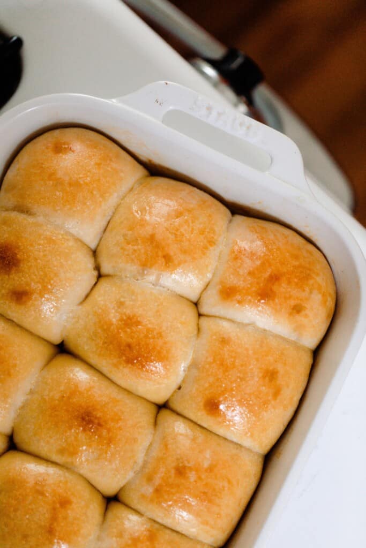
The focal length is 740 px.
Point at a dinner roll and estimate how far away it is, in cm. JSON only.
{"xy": [85, 424], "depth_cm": 41.4}
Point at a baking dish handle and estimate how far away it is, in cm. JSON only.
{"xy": [225, 122], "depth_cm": 43.5}
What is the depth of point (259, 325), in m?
0.437
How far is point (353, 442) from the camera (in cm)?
48.6
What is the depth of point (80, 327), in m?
0.432
